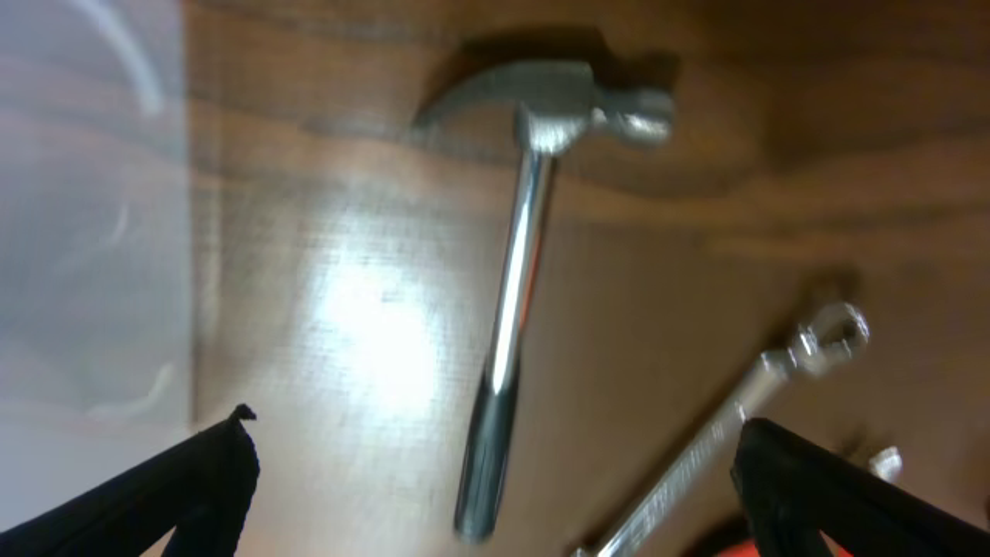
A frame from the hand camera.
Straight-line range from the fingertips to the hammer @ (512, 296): 8 cm.
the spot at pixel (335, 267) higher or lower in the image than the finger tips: Higher.
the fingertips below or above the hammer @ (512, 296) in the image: Below.
